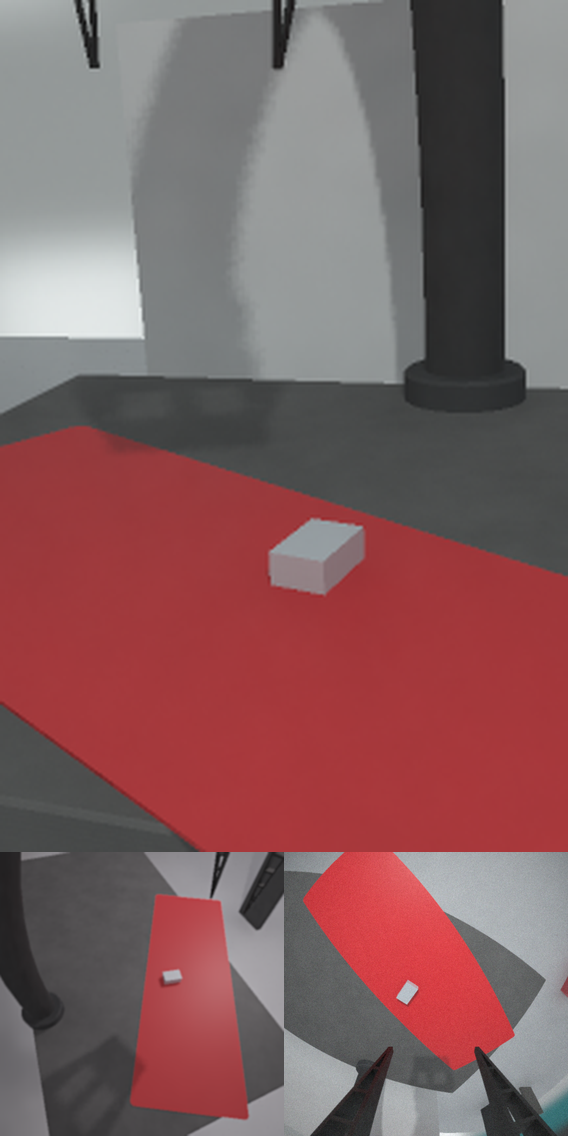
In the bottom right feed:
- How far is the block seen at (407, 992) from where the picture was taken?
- 0.311 meters
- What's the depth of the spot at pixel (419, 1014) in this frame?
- 0.352 meters
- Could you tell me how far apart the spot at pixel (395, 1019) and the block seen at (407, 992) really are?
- 0.090 meters
